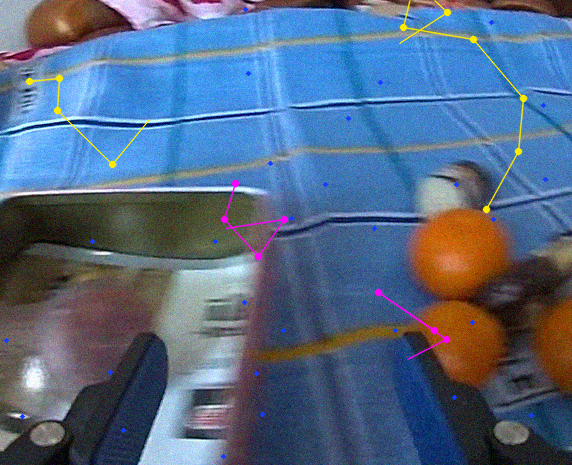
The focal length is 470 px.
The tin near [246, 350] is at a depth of 144 millimeters.
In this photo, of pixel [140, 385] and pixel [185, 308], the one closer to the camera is pixel [140, 385].
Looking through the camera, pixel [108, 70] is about 384 millimeters away.
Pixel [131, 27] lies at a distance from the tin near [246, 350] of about 2325 millimeters.
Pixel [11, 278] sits 227 millimeters from the camera.
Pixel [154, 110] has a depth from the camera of 376 millimeters.
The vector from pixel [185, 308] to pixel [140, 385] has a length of 120 millimeters.
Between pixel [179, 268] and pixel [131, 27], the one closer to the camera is pixel [179, 268].
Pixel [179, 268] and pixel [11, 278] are 99 millimeters apart.
